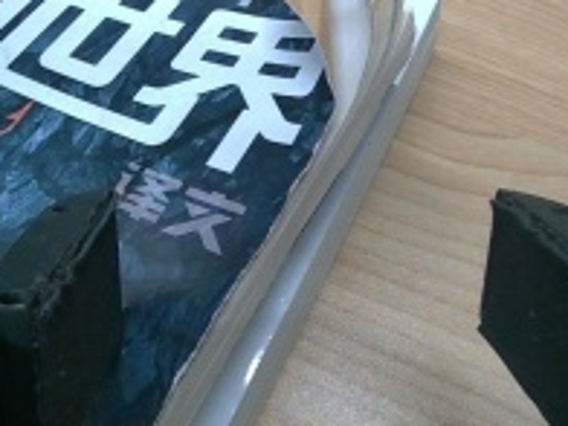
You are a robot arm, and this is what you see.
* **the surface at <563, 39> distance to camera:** 0.185 m
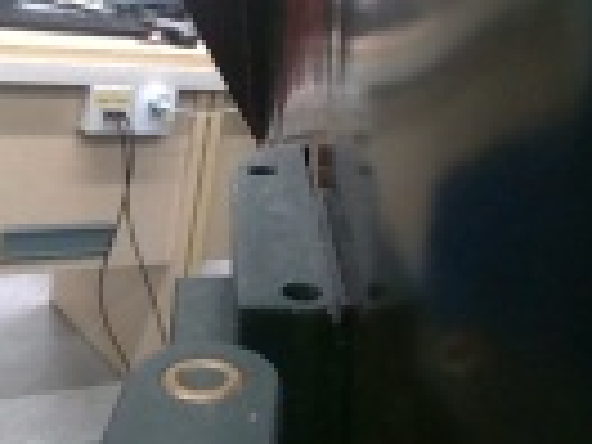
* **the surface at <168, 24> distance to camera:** 1.977 m
